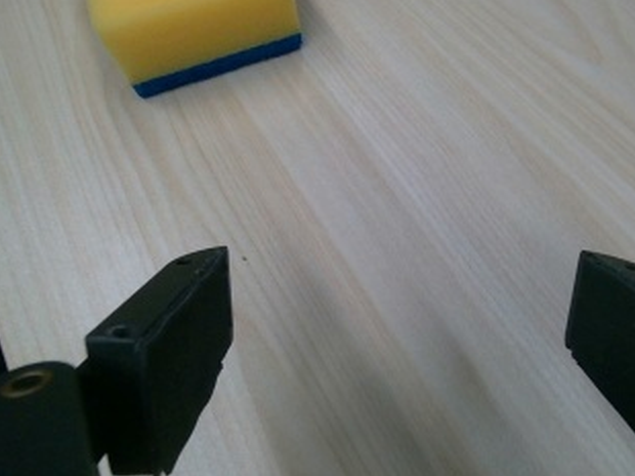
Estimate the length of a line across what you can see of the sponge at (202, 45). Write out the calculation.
Actual size ≈ 6.9 cm
Edges: (107, 45), (300, 45)
Size in the image = 300 − 107 = 193 px
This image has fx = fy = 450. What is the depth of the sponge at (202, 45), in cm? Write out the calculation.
Depth = focal length × actual size / size in the image = 450 × 6.9 / 193 = 16.1 cm
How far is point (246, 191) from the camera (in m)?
0.159
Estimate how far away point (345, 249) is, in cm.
15.0
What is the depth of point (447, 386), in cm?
13.2
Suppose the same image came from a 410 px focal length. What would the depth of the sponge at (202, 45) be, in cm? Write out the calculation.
Depth = focal length × actual size / size in the image = 410 × 6.9 / 193 = 14.7 cm
